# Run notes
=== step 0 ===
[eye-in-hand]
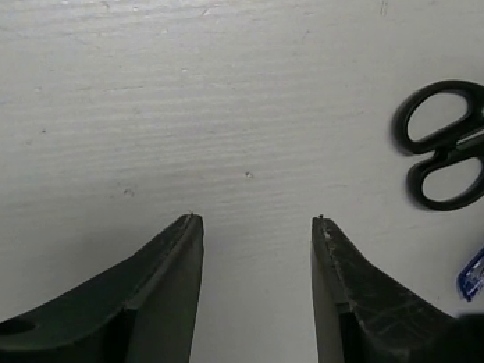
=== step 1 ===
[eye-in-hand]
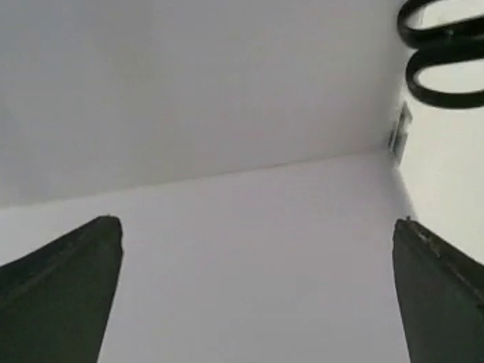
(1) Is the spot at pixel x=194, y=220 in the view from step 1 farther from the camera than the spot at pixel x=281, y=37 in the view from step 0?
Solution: yes
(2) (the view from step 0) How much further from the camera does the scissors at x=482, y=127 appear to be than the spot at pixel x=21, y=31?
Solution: 0.046 metres
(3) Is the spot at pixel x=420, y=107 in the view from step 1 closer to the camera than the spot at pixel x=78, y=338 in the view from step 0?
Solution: no
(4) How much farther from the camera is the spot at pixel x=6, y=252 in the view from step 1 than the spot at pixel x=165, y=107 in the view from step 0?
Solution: 0.576 metres
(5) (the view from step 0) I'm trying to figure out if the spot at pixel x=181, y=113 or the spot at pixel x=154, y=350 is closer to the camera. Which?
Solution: the spot at pixel x=154, y=350
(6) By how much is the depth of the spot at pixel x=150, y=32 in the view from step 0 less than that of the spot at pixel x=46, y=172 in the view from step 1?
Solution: 0.571 metres
